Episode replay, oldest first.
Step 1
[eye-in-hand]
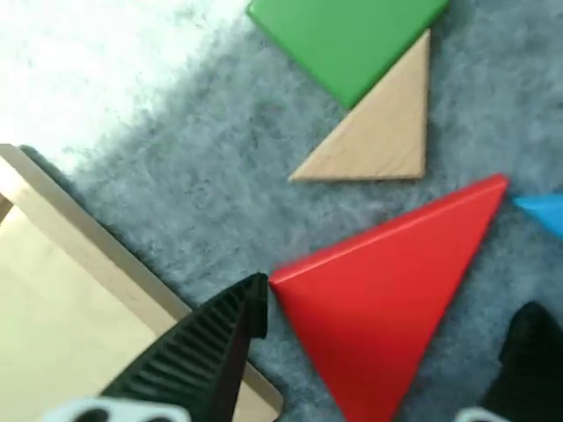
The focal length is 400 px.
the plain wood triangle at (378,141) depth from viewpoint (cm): 9.8
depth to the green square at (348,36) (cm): 9.2
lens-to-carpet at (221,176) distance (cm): 11.6
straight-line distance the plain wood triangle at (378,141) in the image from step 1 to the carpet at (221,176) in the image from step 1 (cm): 4.7
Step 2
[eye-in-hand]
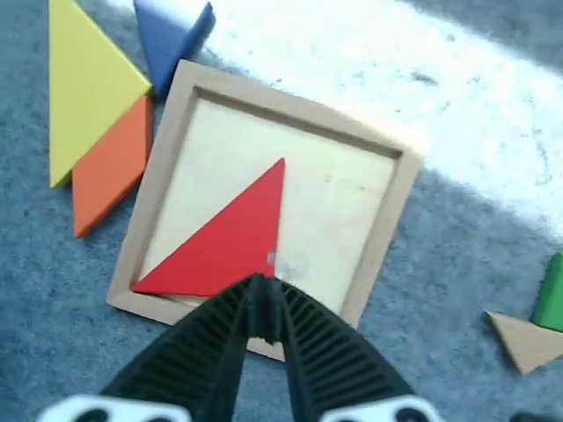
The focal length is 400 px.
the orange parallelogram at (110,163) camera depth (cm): 18.8
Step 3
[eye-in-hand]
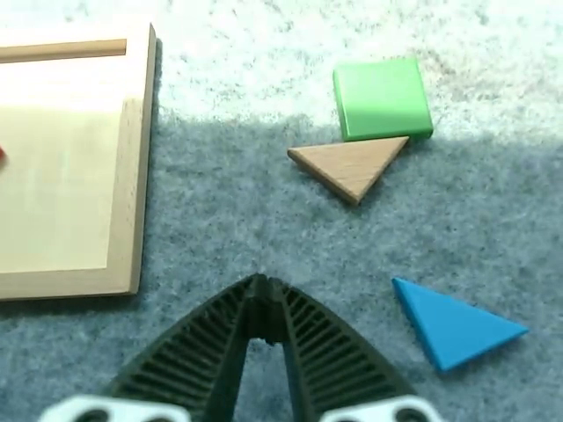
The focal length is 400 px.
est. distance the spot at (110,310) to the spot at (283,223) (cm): 7.3
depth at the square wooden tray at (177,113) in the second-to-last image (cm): 18.5
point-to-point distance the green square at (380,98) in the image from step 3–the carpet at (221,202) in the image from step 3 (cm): 7.8
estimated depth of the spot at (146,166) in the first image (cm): 11.9
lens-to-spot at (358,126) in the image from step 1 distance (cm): 9.7
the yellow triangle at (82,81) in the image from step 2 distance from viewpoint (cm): 18.5
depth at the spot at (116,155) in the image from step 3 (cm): 16.7
